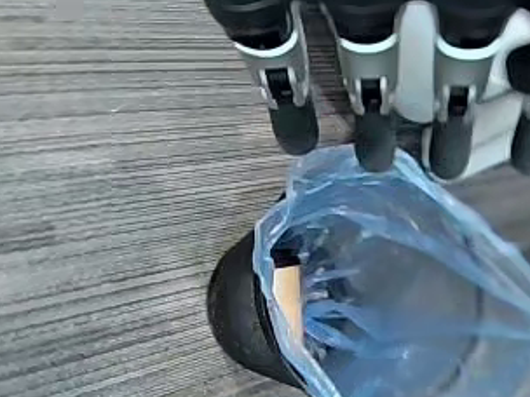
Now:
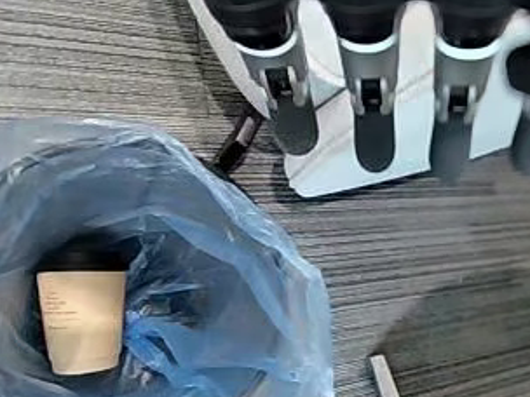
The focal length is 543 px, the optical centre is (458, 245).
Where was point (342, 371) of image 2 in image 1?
hidden
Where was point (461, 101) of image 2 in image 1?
on the gripper
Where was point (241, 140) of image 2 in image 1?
hidden
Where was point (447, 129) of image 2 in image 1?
on the gripper
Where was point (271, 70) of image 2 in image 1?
on the gripper
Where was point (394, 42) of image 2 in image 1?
on the gripper
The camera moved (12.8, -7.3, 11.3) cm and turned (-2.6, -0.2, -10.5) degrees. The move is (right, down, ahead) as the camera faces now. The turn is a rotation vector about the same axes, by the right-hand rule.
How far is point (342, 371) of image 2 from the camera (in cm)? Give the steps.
Same point in image 1: hidden, so can't triangulate
Estimated depth ≈ 71.1 cm
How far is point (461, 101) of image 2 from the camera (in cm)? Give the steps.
Same point in image 1: it moves with the camera, so can't triangulate
Estimated depth ≈ 15.8 cm
